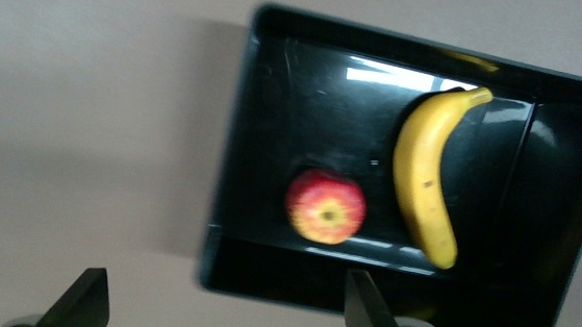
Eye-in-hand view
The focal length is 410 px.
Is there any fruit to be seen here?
Yes, there is.

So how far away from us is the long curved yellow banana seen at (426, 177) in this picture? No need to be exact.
about 39 centimeters

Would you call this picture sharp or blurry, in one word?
Blurry

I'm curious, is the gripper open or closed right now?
The gripper is open, with its two fingers apart.

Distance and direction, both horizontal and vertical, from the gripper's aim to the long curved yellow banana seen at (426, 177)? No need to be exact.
18 centimeters right, 0 centimeters up

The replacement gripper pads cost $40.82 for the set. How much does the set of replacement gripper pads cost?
The set costs $40.82.

